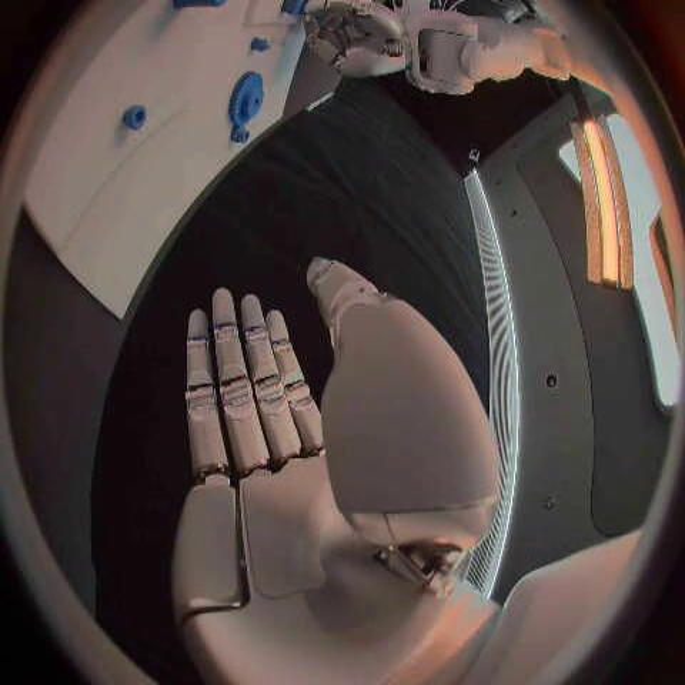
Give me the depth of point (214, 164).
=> Approximately 17.5 cm.
